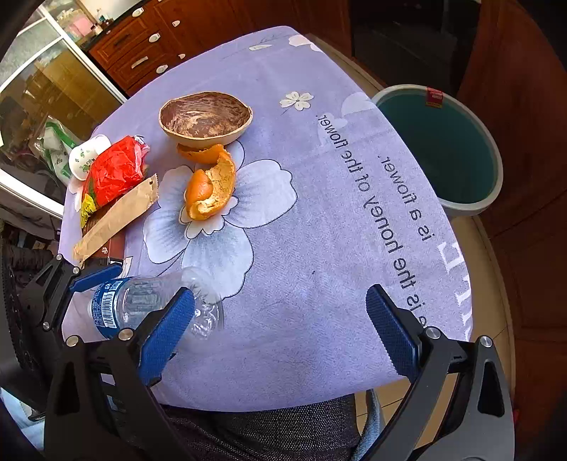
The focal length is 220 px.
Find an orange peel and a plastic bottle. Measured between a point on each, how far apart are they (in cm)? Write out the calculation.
Orange peel: pixel (209, 189), depth ≈ 17.8 cm
Plastic bottle: pixel (121, 303), depth ≈ 12.6 cm
Gap across the image ≈ 10.8 cm
Depth gap = 17.8 - 12.6 = 5.2 cm
Total distance = sqrt(gap across the image^2 + depth gap^2) = sqrt(10.8^2 + 5.2^2) = 12.0 cm
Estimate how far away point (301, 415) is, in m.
0.137
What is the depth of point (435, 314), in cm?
12.7
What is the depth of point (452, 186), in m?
0.346
